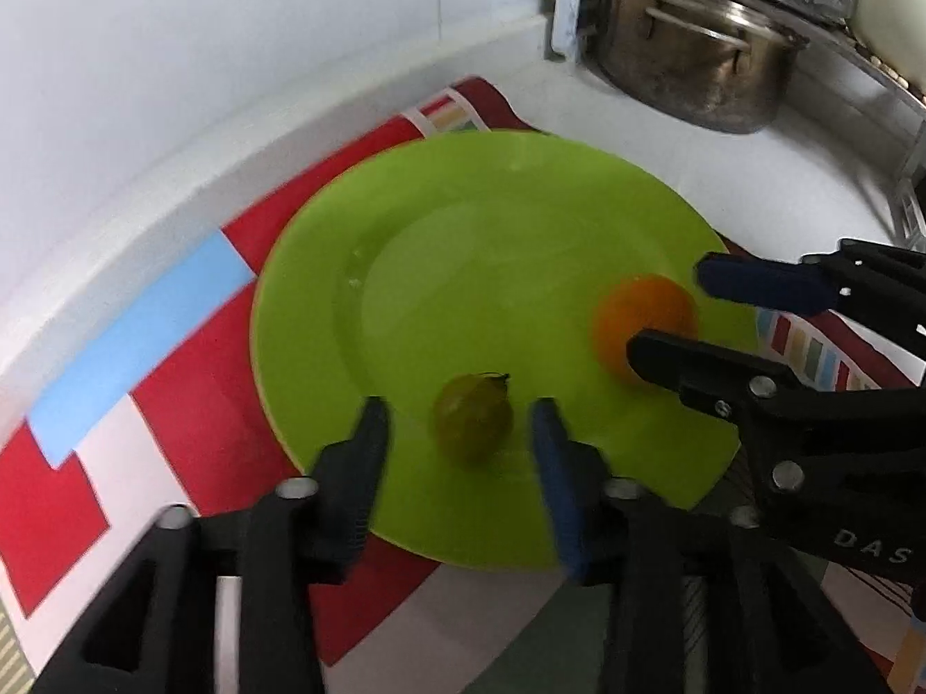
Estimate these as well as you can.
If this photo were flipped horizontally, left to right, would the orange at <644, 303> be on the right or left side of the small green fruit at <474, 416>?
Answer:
left
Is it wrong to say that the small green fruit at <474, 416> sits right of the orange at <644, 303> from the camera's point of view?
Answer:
yes
